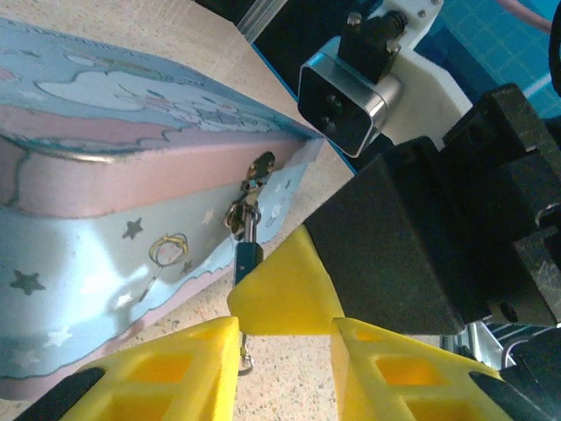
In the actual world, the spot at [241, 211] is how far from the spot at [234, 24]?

77.3 cm.

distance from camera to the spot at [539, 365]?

37.3 cm.

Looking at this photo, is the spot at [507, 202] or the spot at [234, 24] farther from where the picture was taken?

The spot at [234, 24].

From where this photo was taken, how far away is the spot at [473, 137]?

10.4 cm.

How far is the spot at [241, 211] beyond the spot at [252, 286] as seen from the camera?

2.5 cm.

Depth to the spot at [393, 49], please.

13.4 cm.

